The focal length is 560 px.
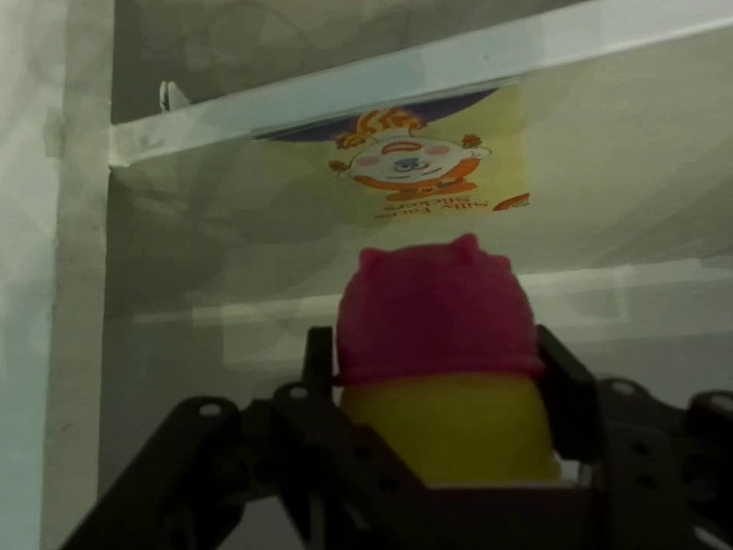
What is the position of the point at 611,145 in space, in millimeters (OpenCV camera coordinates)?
(110, -58, 261)

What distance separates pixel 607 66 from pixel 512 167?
0.262ft

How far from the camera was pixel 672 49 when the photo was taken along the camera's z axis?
0.19 m

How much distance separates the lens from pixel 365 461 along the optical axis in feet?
0.31

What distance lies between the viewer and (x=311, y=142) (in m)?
0.23

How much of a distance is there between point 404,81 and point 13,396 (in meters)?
0.19

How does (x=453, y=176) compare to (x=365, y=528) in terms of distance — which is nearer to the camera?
(x=365, y=528)

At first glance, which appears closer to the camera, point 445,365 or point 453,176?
point 445,365

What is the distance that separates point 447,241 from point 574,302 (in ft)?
0.67

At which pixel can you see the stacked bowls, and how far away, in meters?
(447, 381), 0.134 meters

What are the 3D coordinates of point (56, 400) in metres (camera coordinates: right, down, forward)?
(-0.115, 0.047, 0.201)

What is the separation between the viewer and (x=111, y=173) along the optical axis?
0.822 ft

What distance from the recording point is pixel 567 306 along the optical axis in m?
0.55

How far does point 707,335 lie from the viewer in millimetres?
517

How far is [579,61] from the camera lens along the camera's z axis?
0.636 feet

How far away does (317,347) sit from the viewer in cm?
14.7

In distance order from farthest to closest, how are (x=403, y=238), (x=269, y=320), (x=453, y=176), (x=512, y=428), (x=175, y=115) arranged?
(x=269, y=320) > (x=403, y=238) > (x=453, y=176) > (x=175, y=115) > (x=512, y=428)

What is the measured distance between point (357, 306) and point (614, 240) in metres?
0.35
